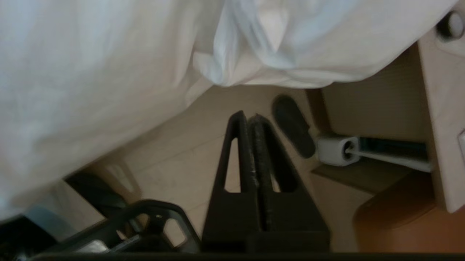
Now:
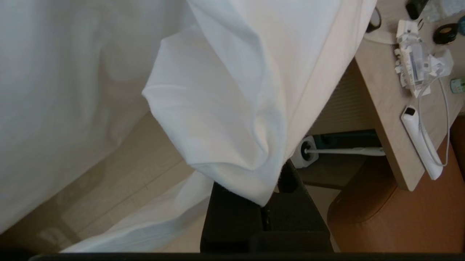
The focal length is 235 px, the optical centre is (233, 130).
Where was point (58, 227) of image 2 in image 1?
[121, 165]
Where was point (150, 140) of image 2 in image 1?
[203, 109]
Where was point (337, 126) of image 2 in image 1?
[386, 132]
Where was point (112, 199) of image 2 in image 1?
[164, 153]
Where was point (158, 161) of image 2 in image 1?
[206, 129]
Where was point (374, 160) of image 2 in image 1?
[419, 175]
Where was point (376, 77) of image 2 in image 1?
[441, 90]
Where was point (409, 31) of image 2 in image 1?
out of view
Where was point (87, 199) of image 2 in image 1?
[145, 149]
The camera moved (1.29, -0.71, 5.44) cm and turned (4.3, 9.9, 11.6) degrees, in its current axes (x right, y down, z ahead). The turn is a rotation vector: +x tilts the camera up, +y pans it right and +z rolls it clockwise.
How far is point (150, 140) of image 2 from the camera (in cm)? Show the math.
Match in image 1: (203, 109)
Lens distortion: small
With the camera's turn undone = (203, 109) rotated by (-4.3, -9.9, -11.6) degrees = (159, 137)
Disparity in x = 159 - 150 = 9 px, too small to triangulate
Estimated depth ≈ 75.3 cm
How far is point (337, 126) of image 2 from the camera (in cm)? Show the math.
Match in image 1: (386, 132)
Lens distortion: small
With the camera's turn undone = (386, 132) rotated by (-4.3, -9.9, -11.6) degrees = (333, 124)
Disparity in x = 333 - 337 = -4 px, too small to triangulate
Estimated depth ≈ 72.8 cm
